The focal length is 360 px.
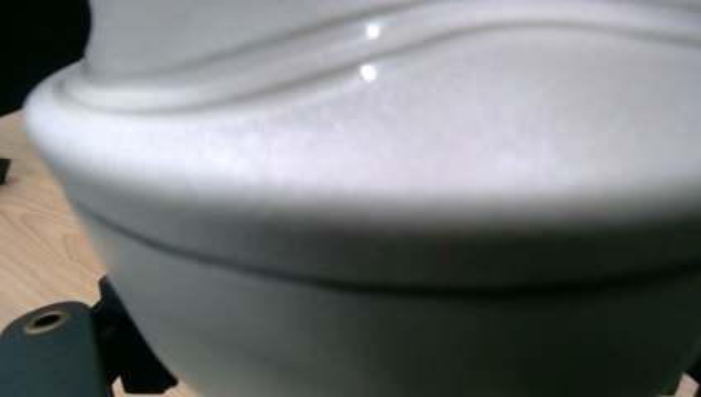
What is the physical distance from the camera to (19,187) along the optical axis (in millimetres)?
326
